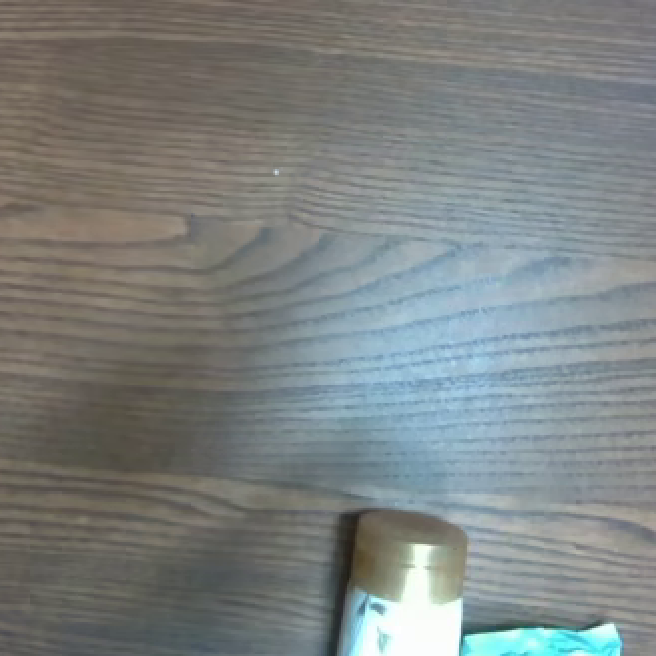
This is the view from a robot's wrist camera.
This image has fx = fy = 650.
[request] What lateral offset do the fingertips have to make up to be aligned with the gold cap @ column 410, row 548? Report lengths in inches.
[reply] 1.4 inches right.
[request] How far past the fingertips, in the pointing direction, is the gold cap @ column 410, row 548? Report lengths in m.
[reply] Approx. 0.130 meters.
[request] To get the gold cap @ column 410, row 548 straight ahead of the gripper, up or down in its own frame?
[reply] Down.
